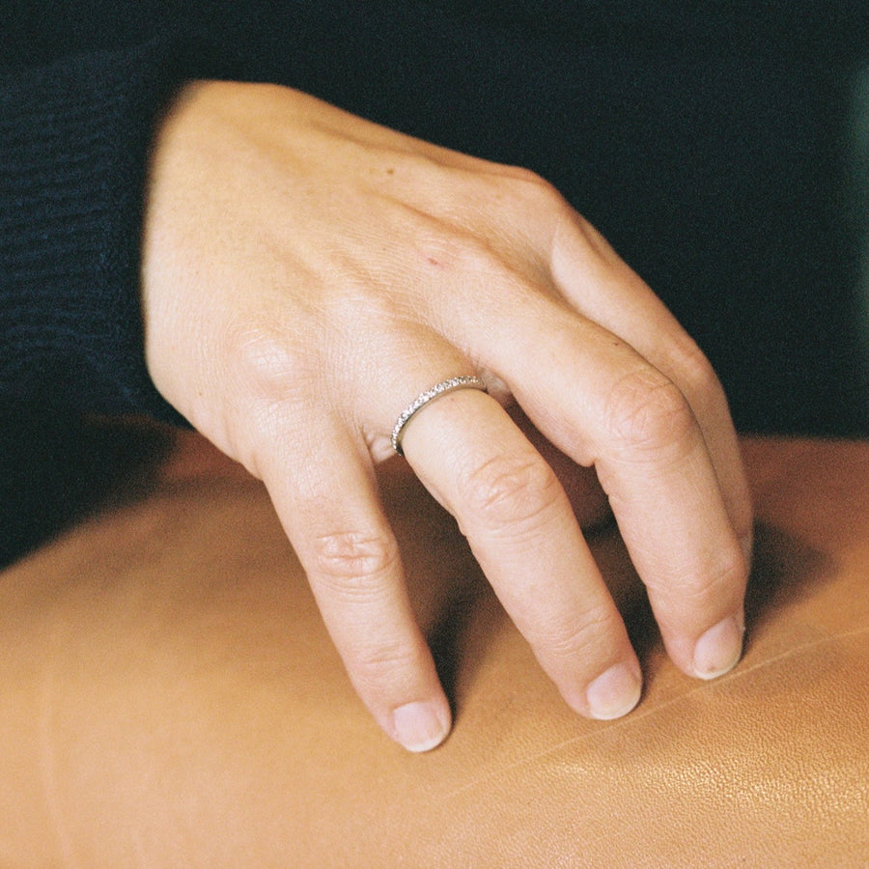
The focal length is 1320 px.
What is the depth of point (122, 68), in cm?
28.9
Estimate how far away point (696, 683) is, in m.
0.230
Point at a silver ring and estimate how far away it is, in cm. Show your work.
Position in the image: (429, 398)
Edge pixels: (392, 433), (472, 375)
Apparent size = √((472 − 392)² + (433 − 375)²) = 99 px
Physical size ≈ 1.8 cm
Distance from the camera = focal length × physical size ÷ apparent size = 1320 × 1.8 ÷ 99 = 24.0 cm
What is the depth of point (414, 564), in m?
0.267
